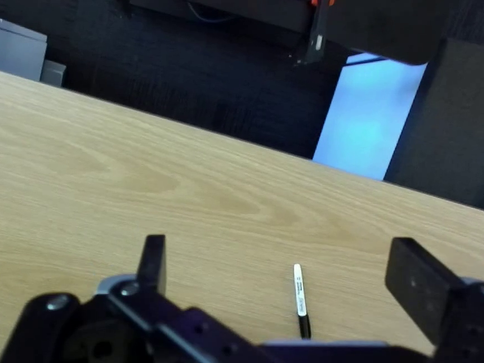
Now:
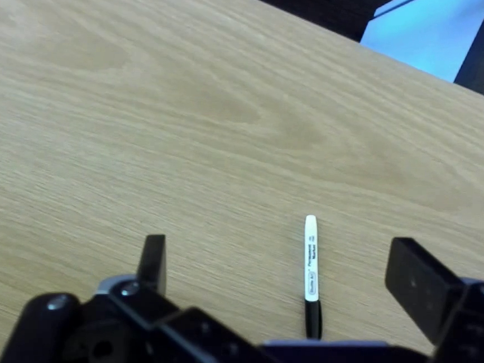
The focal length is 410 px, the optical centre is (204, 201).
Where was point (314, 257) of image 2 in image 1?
[301, 289]
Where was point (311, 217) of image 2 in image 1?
[297, 265]
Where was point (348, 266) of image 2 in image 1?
[323, 292]
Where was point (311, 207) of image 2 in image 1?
[296, 259]
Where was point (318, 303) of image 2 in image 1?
[306, 316]
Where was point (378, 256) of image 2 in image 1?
[341, 284]
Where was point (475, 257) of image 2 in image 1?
hidden
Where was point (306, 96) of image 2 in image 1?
[287, 195]
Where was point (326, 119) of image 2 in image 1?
[301, 207]
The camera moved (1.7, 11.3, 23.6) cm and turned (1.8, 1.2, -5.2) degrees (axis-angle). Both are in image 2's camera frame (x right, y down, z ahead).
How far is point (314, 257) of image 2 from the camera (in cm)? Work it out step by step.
Same point in image 1: (301, 289)
Lens distortion: small
Without the rotation = (301, 289) rotated by (-1.8, -1.2, 5.2) degrees = (284, 310)
Shift in y = 310 - 257 = 53 px
Pixels from centre = 310 - 201 = 109 px
Depth = (focal length · move down - pixels from centre · move ahead) / shift = (410 · 11.3 - 109 · 23.6) / 53 = (4633 - 2572.4) / 53 = 2060.6 / 53 = 38.9 cm
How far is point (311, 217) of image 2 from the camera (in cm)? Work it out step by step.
Same point in image 1: (297, 265)
Lens distortion: small
Without the rotation = (297, 265) rotated by (-1.8, -1.2, 5.2) degrees = (282, 286)
Shift in y = 286 - 217 = 69 px
Pixels from centre = 286 - 201 = 85 px
Depth = (focal length · move down - pixels from centre · move ahead) / shift = (410 · 11.3 - 85 · 23.6) / 69 = (4633 - 2006) / 69 = 2627 / 69 = 38.1 cm
